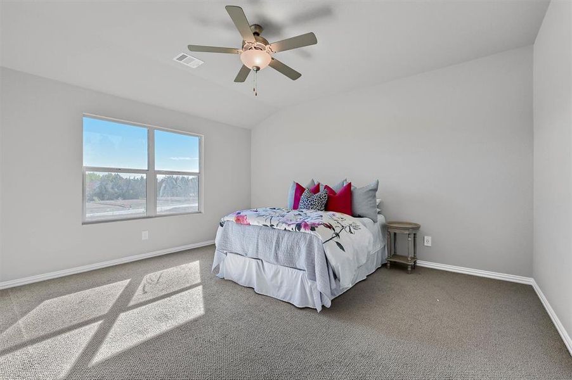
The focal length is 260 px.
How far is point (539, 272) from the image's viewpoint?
250 centimetres

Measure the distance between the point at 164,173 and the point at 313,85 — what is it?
2.69m

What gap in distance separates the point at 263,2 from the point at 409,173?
2660 millimetres

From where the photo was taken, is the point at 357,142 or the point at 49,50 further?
the point at 357,142

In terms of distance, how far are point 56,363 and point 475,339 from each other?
2688 mm

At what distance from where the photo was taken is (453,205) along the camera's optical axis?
10.5ft

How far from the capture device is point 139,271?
324cm

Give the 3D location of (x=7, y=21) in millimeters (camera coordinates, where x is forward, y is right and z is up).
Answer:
(2270, -2417, 1463)

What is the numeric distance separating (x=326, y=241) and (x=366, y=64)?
227 cm

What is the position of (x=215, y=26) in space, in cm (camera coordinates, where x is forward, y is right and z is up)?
(243, -65, 152)

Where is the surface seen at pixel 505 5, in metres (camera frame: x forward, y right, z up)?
(2.17, 1.83, 1.54)

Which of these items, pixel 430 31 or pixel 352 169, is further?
pixel 352 169

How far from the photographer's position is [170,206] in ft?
13.9

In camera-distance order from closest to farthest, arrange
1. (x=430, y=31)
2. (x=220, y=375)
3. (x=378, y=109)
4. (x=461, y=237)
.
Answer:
(x=220, y=375), (x=430, y=31), (x=461, y=237), (x=378, y=109)

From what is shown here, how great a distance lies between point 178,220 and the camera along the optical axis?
13.9 feet

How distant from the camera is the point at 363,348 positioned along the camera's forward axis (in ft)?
5.63

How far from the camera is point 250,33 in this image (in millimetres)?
2082

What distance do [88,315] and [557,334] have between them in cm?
356

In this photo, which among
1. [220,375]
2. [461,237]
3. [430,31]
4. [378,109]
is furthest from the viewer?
[378,109]

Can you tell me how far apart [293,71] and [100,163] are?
2.82 metres

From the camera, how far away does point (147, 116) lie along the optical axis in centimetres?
386

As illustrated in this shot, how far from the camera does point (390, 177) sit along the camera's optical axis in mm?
3674

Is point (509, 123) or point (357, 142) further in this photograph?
point (357, 142)
